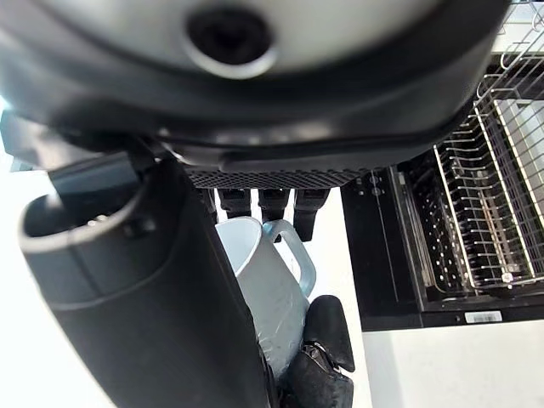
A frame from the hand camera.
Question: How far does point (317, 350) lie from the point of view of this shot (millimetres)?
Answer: 115 millimetres

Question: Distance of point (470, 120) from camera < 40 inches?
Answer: Yes

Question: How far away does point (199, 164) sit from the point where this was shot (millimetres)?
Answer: 61 millimetres

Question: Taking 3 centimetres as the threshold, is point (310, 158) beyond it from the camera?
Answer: Yes

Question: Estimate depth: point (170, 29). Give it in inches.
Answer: 1.5 inches

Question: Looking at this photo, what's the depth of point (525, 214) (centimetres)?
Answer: 43.0 centimetres

